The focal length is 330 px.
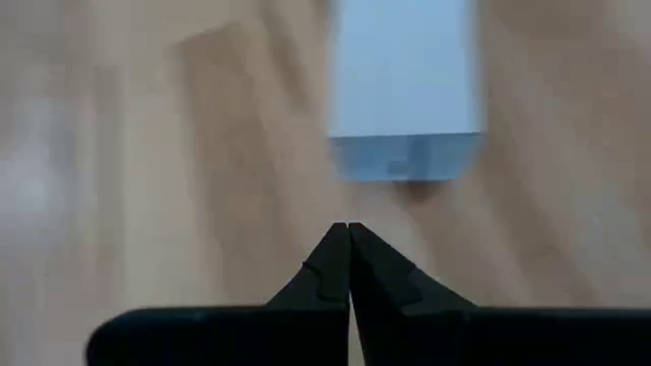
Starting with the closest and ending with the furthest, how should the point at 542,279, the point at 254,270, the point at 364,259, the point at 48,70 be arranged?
the point at 364,259 → the point at 542,279 → the point at 254,270 → the point at 48,70

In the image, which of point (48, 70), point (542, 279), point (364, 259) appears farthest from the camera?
point (48, 70)

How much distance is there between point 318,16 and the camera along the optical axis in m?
0.188

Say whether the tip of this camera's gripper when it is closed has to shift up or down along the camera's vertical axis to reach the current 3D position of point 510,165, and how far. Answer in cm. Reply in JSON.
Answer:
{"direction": "up", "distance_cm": 2.7}

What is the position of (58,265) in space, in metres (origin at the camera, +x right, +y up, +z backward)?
(-0.146, -0.044, -0.178)

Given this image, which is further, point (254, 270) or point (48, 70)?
point (48, 70)

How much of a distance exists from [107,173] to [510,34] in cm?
22.7

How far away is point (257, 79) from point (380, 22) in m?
0.087

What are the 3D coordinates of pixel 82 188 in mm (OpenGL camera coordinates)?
(-140, -2, -189)

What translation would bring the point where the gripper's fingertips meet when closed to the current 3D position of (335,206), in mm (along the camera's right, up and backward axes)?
(-6, 8, -44)

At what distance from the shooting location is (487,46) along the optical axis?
0.159m

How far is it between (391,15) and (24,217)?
0.228 metres

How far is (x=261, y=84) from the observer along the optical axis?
0.183 meters

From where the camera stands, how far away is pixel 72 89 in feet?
0.700

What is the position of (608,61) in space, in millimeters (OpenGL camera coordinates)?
(126, 55, -145)

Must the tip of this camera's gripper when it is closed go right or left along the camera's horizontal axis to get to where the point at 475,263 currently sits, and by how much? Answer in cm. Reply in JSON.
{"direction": "right", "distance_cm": 5.0}

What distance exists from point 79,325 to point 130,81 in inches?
5.57

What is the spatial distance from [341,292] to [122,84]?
210mm

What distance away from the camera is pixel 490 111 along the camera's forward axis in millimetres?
149

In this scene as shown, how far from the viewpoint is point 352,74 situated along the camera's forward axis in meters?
0.117

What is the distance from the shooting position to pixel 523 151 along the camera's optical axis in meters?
0.142

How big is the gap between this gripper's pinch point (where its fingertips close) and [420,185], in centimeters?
5.3

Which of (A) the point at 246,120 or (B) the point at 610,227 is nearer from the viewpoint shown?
(B) the point at 610,227

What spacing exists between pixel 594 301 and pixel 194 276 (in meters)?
0.167

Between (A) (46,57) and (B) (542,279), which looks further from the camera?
(A) (46,57)

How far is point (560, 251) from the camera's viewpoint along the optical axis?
0.128 meters

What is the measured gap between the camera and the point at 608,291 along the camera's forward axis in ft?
0.398
